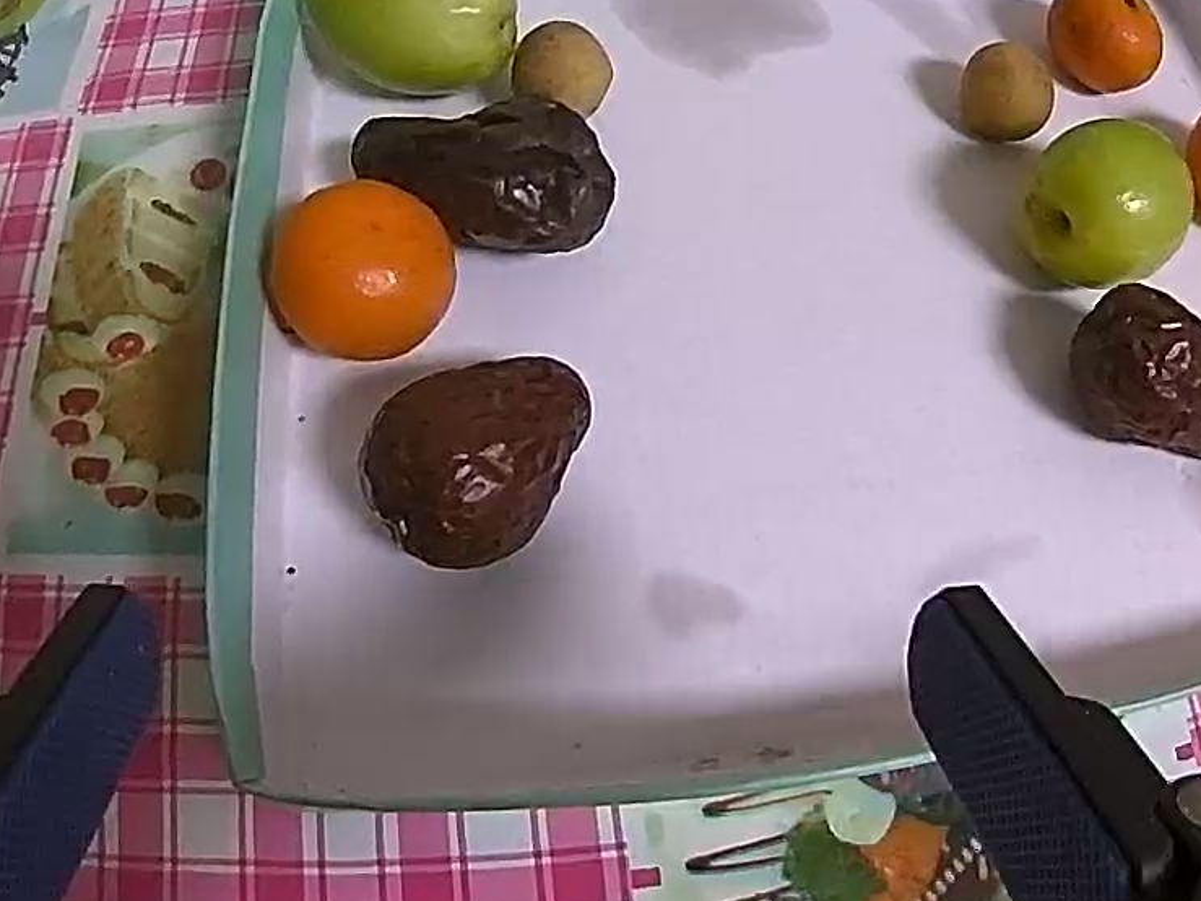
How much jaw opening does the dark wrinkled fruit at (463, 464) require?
3.4 centimetres

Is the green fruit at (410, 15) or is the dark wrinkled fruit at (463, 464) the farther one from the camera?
The green fruit

